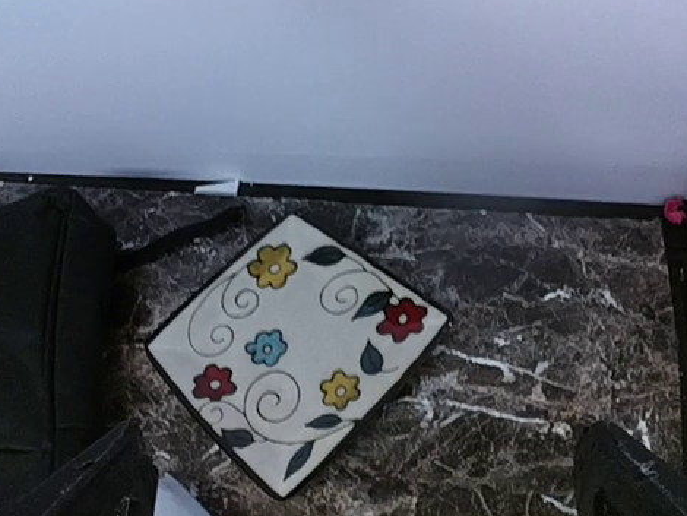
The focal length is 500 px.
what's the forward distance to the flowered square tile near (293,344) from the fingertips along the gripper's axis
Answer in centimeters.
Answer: 26.9
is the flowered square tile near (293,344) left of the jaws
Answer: yes
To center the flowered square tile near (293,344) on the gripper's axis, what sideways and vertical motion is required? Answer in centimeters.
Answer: left by 6.4, then down by 20.6
